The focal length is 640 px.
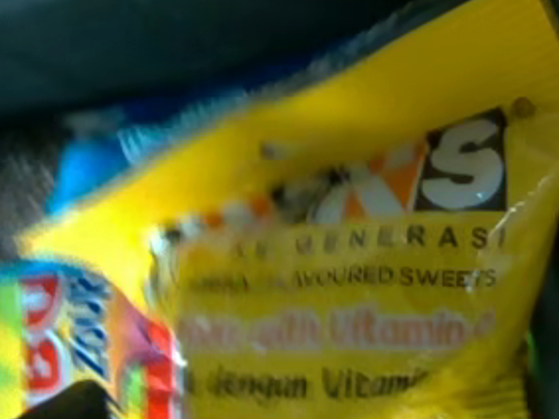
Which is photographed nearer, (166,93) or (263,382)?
(263,382)

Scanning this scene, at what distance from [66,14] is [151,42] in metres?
0.018

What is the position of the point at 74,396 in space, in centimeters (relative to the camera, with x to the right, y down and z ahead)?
(-2.8, 2.6, 9.3)

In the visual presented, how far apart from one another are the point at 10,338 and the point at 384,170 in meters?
0.136

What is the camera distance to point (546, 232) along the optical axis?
0.111 meters

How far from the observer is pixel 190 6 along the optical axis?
13.5 cm

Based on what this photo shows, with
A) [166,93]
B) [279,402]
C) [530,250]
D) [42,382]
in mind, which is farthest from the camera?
[42,382]

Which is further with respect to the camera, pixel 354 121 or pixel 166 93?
pixel 166 93

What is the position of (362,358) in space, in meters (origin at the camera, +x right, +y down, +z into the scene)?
(0.017, 0.029, 0.126)

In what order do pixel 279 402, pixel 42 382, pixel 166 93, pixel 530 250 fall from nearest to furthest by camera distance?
pixel 530 250 → pixel 279 402 → pixel 166 93 → pixel 42 382

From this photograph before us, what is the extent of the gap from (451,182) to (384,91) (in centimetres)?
2.2

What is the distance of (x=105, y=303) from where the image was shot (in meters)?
0.189

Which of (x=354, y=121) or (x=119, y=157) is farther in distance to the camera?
(x=119, y=157)

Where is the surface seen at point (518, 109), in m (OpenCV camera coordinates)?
(0.043, -0.018, 0.111)

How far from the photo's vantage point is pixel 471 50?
0.102m

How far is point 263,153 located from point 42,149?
0.219 feet

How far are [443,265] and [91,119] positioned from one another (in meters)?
0.099

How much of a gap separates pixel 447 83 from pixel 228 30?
0.056 m

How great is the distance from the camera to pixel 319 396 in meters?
0.130

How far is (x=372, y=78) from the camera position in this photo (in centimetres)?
10.8

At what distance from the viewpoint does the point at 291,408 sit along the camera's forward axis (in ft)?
0.438

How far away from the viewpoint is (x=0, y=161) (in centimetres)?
16.8

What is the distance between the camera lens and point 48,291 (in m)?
0.198
